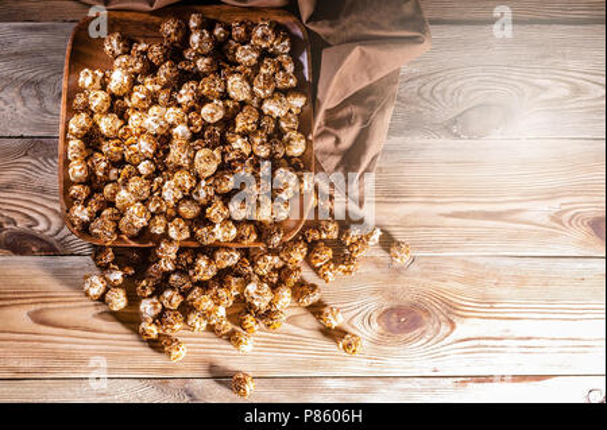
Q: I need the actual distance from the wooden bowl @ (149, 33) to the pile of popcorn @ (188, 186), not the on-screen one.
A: 16.7 cm
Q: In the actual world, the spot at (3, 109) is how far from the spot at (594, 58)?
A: 65.5 cm
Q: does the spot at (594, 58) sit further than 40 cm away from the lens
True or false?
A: True
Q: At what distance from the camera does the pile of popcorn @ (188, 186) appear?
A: 57.2 cm
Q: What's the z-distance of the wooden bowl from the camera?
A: 60.4 cm
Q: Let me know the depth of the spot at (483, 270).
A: 66.0 cm
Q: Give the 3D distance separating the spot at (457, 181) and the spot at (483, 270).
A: 10.3 cm
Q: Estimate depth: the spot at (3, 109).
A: 64.6 cm
